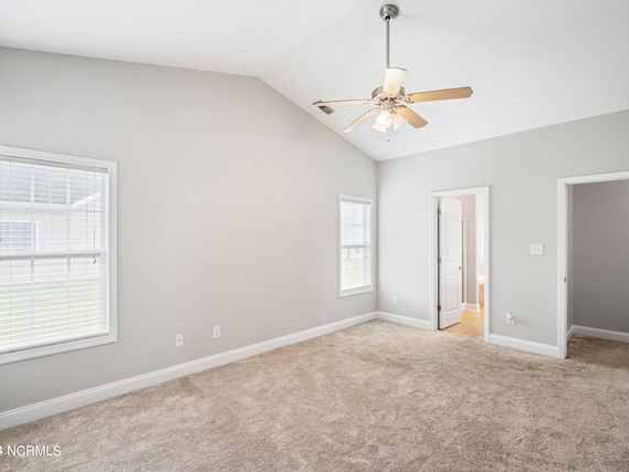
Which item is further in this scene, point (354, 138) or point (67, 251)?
point (354, 138)

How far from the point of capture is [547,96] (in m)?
3.52

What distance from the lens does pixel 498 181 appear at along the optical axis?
14.4 ft

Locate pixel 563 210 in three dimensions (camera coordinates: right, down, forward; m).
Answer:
(2.92, -0.30, 3.88)

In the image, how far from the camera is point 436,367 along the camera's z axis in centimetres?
367

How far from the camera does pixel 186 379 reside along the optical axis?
3390 millimetres

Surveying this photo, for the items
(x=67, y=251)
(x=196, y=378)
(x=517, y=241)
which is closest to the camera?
(x=67, y=251)

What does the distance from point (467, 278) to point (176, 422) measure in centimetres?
577

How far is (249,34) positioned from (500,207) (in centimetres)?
362

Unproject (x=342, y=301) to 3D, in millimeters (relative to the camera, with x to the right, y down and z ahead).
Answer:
(433, 1017, 5187)

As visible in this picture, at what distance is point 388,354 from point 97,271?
3.25m

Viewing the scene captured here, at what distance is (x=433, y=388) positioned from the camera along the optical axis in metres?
3.16

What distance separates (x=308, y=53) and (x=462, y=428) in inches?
146

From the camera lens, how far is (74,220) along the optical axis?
9.40 ft

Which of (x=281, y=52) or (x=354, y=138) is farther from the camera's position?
(x=354, y=138)

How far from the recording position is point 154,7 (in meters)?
2.33

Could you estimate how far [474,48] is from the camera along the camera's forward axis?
306 centimetres

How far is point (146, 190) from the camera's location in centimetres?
324

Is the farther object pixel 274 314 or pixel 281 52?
pixel 274 314

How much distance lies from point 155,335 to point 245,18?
2.98 metres

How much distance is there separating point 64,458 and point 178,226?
2.00 metres

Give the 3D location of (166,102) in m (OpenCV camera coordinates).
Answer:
(-1.49, -1.34, 3.37)

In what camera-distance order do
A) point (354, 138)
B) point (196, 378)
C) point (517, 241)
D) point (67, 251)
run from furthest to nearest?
point (354, 138) > point (517, 241) > point (196, 378) > point (67, 251)
